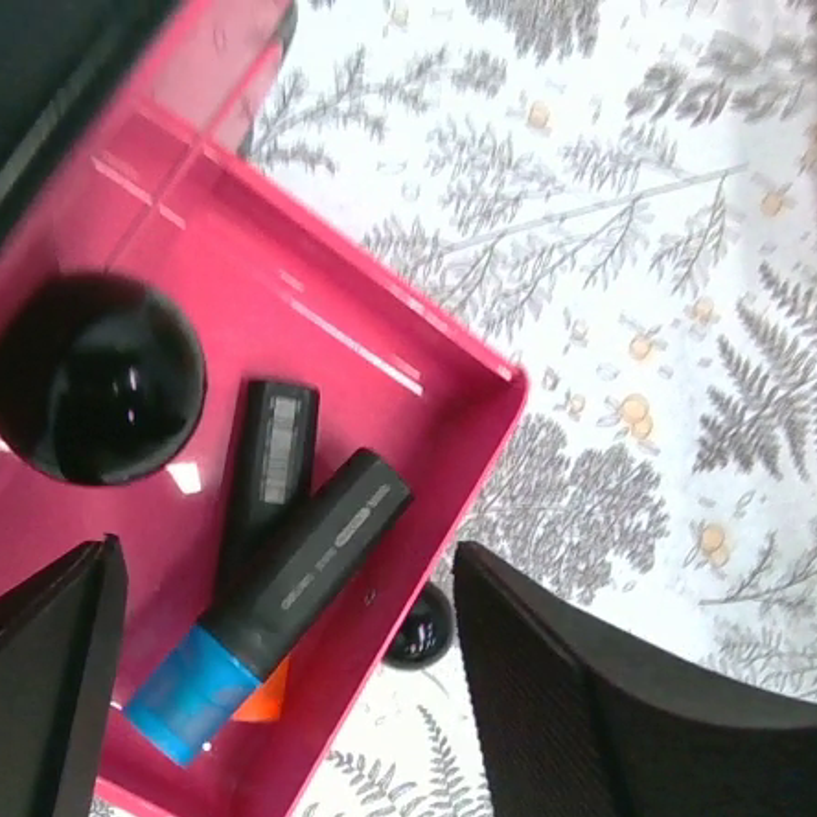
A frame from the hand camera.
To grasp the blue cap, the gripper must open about 0.033 metres.
